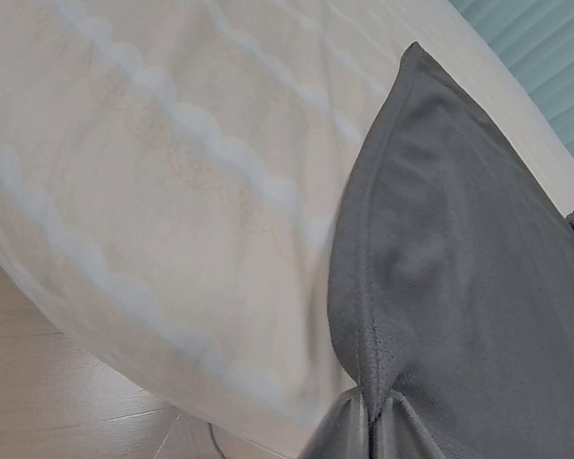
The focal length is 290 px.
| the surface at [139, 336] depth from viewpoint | 110 mm |
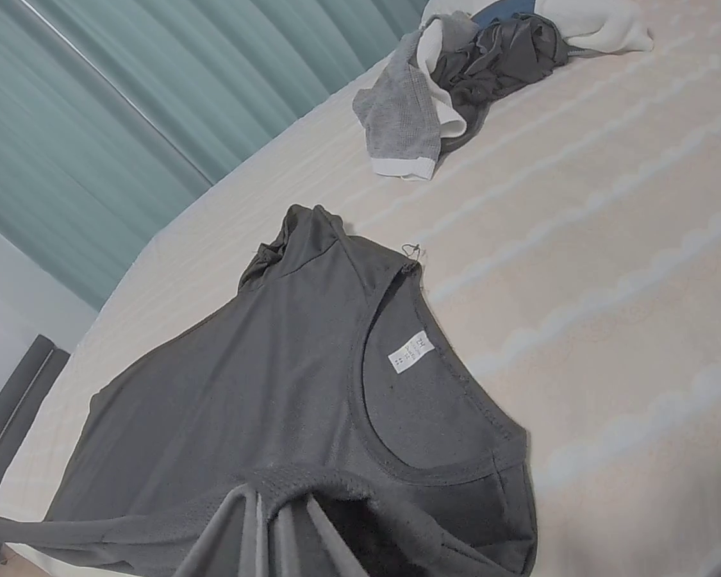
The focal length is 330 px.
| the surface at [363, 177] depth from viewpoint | 490 mm |
